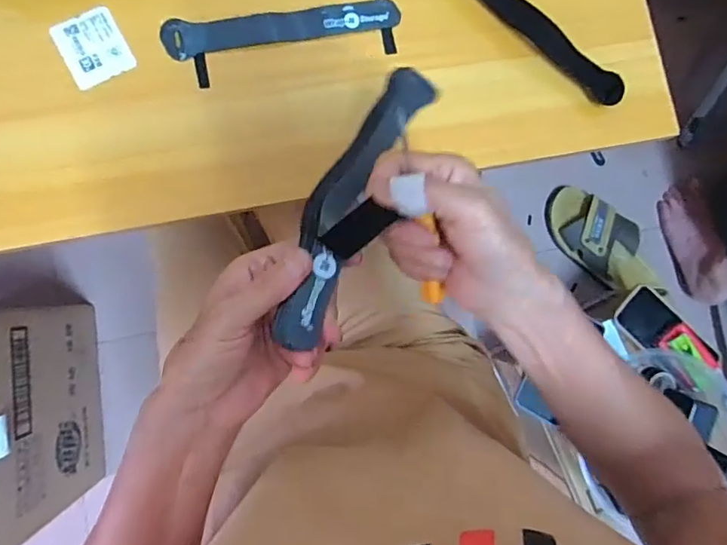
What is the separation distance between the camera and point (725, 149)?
0.901 metres

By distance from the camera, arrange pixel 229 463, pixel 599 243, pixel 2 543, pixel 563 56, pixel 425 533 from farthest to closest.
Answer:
pixel 599 243 → pixel 2 543 → pixel 563 56 → pixel 229 463 → pixel 425 533

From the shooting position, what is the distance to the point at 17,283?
3.162ft

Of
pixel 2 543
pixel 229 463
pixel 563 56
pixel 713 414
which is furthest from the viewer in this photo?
pixel 713 414

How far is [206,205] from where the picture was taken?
0.427m

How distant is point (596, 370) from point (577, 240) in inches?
26.30

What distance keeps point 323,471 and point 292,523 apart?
44 mm

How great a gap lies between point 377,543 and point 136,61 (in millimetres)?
398

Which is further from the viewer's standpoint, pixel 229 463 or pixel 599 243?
pixel 599 243

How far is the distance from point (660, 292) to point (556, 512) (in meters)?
0.648

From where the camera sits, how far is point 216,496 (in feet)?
1.248

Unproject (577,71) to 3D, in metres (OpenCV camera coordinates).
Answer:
(0.193, -0.183, 0.445)

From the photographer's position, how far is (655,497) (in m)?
0.331

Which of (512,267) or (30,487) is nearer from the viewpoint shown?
(512,267)

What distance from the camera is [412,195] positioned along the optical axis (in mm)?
264

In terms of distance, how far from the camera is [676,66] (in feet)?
3.527

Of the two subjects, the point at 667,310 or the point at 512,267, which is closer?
the point at 512,267

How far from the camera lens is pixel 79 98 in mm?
420

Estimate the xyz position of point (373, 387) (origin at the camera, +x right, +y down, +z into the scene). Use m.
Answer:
(0.009, 0.085, 0.403)

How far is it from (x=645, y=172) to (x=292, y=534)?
962 mm

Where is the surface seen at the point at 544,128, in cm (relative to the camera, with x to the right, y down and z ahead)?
(16.4, -13.1, 45.1)

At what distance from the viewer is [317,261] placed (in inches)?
10.80

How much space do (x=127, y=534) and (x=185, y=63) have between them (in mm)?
341
